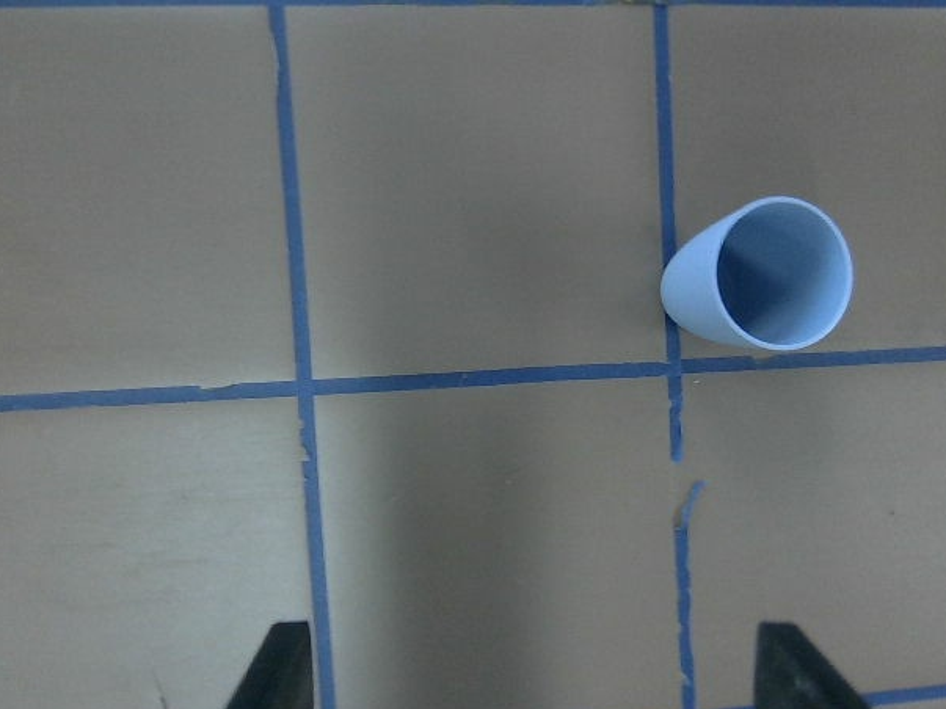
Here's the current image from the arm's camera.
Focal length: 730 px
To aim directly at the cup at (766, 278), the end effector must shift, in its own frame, up.
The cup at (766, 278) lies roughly 36.5 centimeters from the fingertips.
